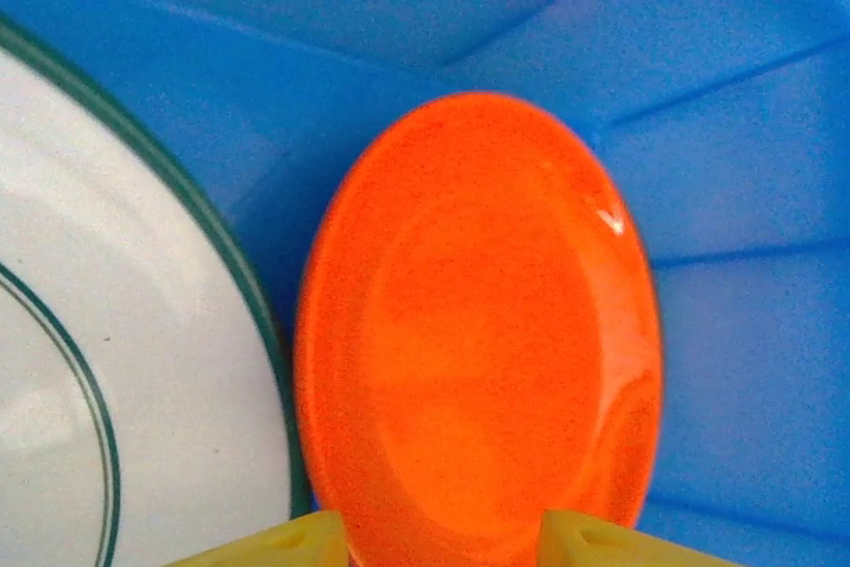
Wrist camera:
How far should the end effector advance along its axis to be level with the round cream plate located at x=143, y=443? (in centimetres) Roughly is fine. Leave out the unit.
=> 2
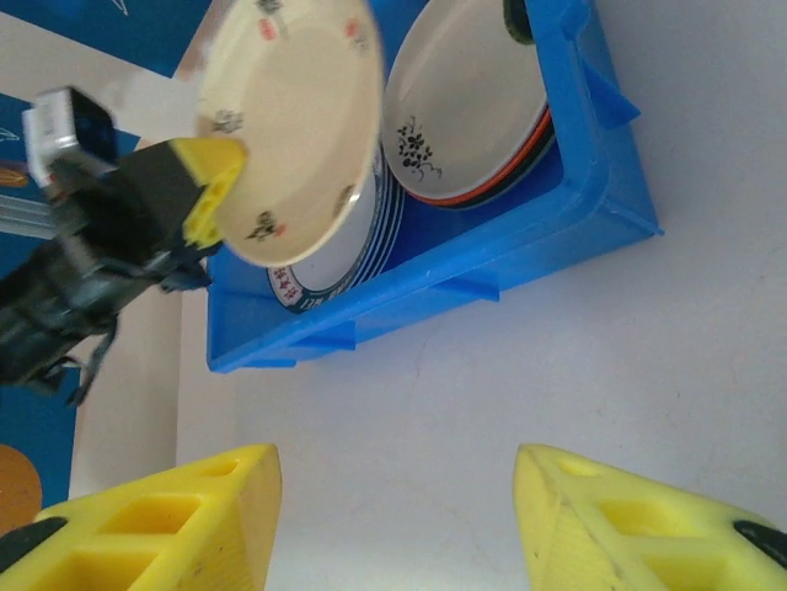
How far should the end effector advance along its axis to be level with the white plate located at x=293, y=80? (in centimetres) Roughly is fine. Leave out the unit.
=> 22
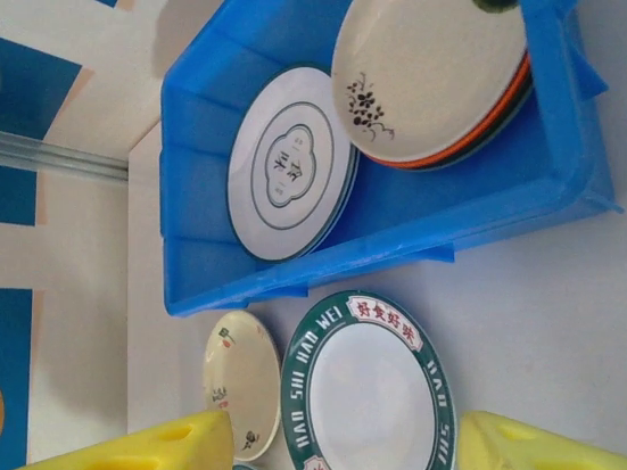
How far should the end effector advance along its axis to be level with the white plate located at x=291, y=167? (in centimetres) Roughly is fine. Leave out the unit.
=> 34
